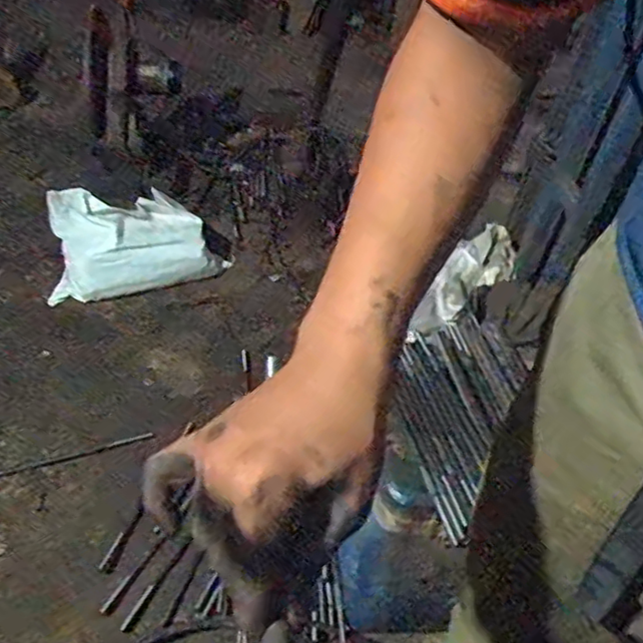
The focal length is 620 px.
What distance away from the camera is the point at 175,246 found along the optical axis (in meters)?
1.587

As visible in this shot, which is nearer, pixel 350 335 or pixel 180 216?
pixel 350 335

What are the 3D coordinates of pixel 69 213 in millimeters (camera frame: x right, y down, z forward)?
(-628, -268, 1536)

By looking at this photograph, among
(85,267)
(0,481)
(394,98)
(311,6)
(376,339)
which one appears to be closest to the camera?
(376,339)

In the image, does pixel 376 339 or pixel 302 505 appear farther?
pixel 376 339

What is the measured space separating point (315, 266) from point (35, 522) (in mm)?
1019

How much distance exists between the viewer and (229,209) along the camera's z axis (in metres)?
1.798

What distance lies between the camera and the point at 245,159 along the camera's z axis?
6.487 feet

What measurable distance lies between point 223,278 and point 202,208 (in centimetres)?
20.1

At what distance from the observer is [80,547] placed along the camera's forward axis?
1.115 m

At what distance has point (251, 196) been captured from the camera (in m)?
1.905

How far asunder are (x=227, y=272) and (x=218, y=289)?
0.223 ft

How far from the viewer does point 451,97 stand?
320 millimetres

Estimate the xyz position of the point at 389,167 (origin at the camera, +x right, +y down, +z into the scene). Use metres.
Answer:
(0.036, -0.082, 0.328)

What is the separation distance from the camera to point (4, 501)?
43.18 inches

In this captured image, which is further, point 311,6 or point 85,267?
point 85,267

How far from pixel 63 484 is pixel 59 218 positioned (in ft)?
2.345

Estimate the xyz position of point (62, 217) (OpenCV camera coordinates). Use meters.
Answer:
(-0.654, -0.262, 1.556)

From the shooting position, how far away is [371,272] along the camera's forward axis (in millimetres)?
304

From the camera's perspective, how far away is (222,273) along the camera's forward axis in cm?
169.3

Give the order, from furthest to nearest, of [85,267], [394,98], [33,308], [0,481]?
[85,267], [33,308], [0,481], [394,98]

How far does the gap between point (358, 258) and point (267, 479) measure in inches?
4.93

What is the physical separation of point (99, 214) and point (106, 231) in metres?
0.045
